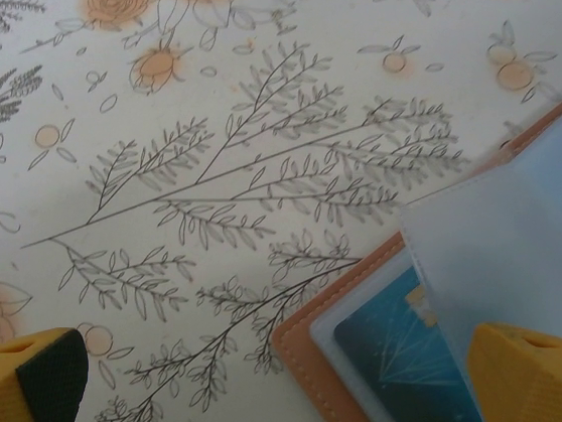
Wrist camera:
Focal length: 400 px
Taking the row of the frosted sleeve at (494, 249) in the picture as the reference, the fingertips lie below it.
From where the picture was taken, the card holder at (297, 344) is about 5 inches away.
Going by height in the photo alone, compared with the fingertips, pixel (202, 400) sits lower.
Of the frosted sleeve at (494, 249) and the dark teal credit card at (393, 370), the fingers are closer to the dark teal credit card.
